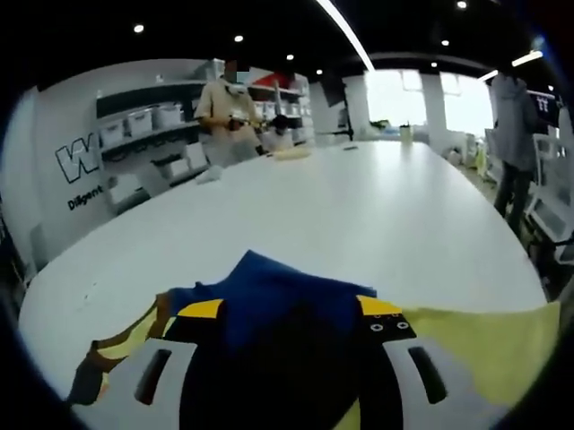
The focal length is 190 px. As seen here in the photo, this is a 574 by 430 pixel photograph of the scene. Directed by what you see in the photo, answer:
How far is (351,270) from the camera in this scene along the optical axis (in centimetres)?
18.7

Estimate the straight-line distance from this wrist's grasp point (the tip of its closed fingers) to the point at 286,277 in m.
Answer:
0.05

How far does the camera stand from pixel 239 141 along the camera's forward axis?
125.9 cm

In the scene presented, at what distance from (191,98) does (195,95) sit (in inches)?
4.87

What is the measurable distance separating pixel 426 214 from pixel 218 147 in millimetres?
1229

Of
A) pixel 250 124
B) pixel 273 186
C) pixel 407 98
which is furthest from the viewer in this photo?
pixel 407 98

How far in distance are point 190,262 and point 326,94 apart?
223.4 cm

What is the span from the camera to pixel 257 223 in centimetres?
32.3

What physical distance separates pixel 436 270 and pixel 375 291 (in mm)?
82

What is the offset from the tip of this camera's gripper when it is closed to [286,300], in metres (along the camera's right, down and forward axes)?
(-0.001, 0.023, 0.026)

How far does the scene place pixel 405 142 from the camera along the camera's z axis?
1.12 meters

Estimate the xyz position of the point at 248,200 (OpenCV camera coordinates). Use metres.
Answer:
(-0.101, -0.034, 0.446)

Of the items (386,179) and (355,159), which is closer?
(386,179)

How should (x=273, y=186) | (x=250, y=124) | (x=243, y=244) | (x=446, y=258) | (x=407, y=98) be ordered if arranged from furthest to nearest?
1. (x=407, y=98)
2. (x=250, y=124)
3. (x=273, y=186)
4. (x=243, y=244)
5. (x=446, y=258)

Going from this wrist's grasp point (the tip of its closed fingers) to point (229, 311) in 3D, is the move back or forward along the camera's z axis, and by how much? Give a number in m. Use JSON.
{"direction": "forward", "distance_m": 0.020}

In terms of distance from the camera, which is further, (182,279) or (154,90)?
(154,90)

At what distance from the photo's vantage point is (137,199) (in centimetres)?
140.8

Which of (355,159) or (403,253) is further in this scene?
(355,159)

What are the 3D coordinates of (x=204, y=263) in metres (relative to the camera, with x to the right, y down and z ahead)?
(-0.117, 0.067, 0.232)

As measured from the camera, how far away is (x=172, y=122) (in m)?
1.59

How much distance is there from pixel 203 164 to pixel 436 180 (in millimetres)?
2309

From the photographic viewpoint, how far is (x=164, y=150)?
6.775ft

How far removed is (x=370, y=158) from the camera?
74.5 cm

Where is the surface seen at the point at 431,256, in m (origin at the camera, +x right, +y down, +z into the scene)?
(0.162, 0.049, 0.172)

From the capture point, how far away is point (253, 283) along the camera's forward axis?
0.561ft

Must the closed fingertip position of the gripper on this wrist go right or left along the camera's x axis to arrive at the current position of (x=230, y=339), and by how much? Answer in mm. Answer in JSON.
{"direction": "left", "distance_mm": 45}

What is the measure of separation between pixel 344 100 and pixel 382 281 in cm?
195.1
